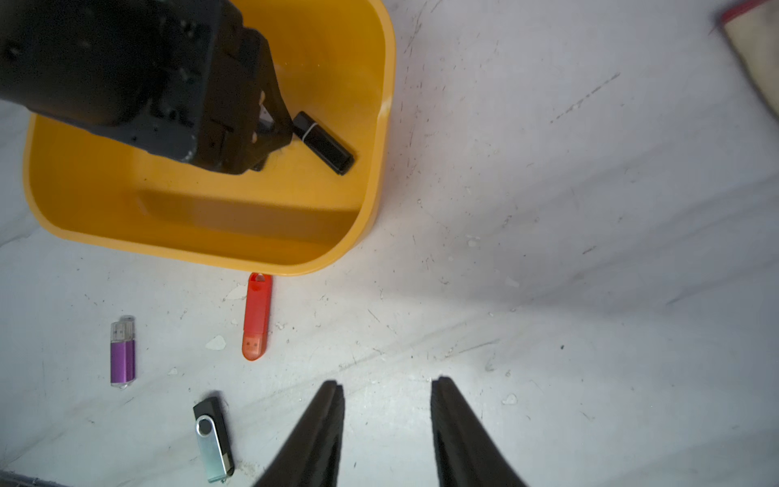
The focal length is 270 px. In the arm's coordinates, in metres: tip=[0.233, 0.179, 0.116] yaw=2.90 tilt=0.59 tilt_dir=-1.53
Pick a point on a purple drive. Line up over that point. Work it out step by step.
Purple drive: at (123, 352)
Where the gripper would land: (413, 329)
Error right in the picture ≈ -0.244 m
Error up in the picture ≈ -0.025 m
Picture right, in the arm's axes = (cos(yaw), sin(yaw)) = (cos(2.90), sin(2.90)) = (-0.971, 0.239)
Picture up, in the arm's axes = (-sin(yaw), cos(yaw)) = (-0.239, -0.971)
Move = error right × picture right + error up × picture up = -0.244 × (-0.971, 0.239) + (-0.025) × (-0.239, -0.971) = (0.243, -0.034) m
Goal = tip + move = (0.233, 0.179) + (0.243, -0.034) = (0.476, 0.145) m
Distance to move = √(0.243² + (-0.034)²) = 0.245 m
Already lined up (within 0.02 m)? 0.245 ≥ 0.02, so no
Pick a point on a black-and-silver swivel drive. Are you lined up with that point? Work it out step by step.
Black-and-silver swivel drive: at (212, 436)
Where the gripper would land: (413, 329)
Error right in the picture ≈ -0.154 m
Error up in the picture ≈ -0.078 m
Picture right, in the arm's axes = (cos(yaw), sin(yaw)) = (cos(2.90), sin(2.90)) = (-0.971, 0.239)
Picture up, in the arm's axes = (-sin(yaw), cos(yaw)) = (-0.239, -0.971)
Move = error right × picture right + error up × picture up = -0.154 × (-0.971, 0.239) + (-0.078) × (-0.239, -0.971) = (0.168, 0.039) m
Goal = tip + move = (0.233, 0.179) + (0.168, 0.039) = (0.401, 0.218) m
Distance to move = √(0.168² + 0.039²) = 0.172 m
Lined up (within 0.02 m)? 0.172 ≥ 0.02, so no
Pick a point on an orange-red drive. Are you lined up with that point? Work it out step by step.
Orange-red drive: at (255, 316)
Where the gripper would land: (413, 329)
Error right in the picture ≈ -0.121 m
Error up in the picture ≈ 0.007 m
Picture right, in the arm's axes = (cos(yaw), sin(yaw)) = (cos(2.90), sin(2.90)) = (-0.971, 0.239)
Picture up, in the arm's axes = (-sin(yaw), cos(yaw)) = (-0.239, -0.971)
Move = error right × picture right + error up × picture up = -0.121 × (-0.971, 0.239) + 0.007 × (-0.239, -0.971) = (0.116, -0.036) m
Goal = tip + move = (0.233, 0.179) + (0.116, -0.036) = (0.349, 0.143) m
Distance to move = √(0.116² + (-0.036)²) = 0.121 m
Lined up (within 0.02 m)? 0.121 ≥ 0.02, so no
